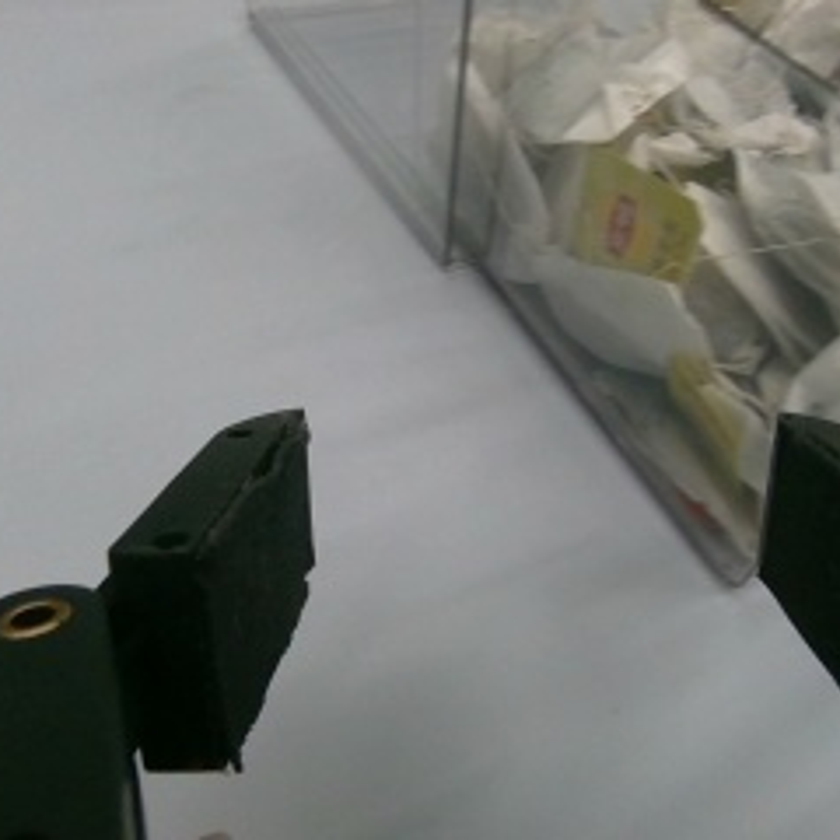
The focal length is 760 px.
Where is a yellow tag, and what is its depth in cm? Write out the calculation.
Pixel: (638, 225)
Opposite edges: (626, 267), (646, 175)
Apparent size = √((646 − 626)² + (267 − 175)²) = 94 px
Real size ≈ 2.0 cm
Distance = focal length × real size ÷ apparent size = 760 × 2.0 ÷ 94 = 16.2 cm
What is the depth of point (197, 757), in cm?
6.7
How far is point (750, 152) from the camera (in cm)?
17.4
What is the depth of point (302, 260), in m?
0.231
